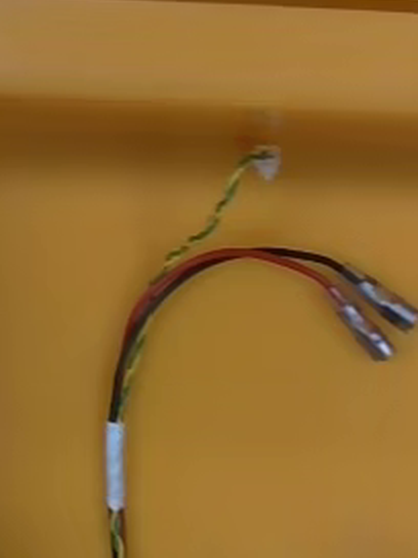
Q1. Figure out whether the surface at column 322, row 360 or the surface at column 375, row 81 is nearer the camera.
A1. the surface at column 375, row 81

Q2. The surface at column 111, row 446 is how far from the camera? Use centimeters.
A2. 20.6 centimetres

Q3. Which of the surface at column 357, row 298 and the surface at column 214, row 48 is at the front, depth-wise?
A3. the surface at column 214, row 48

Q4. Tell me the distance between the camera and the surface at column 339, row 468. Use centimeters.
A4. 20.7 centimetres

Q5. Estimate depth: the surface at column 15, row 319. Use centimeters.
A5. 20.3 centimetres

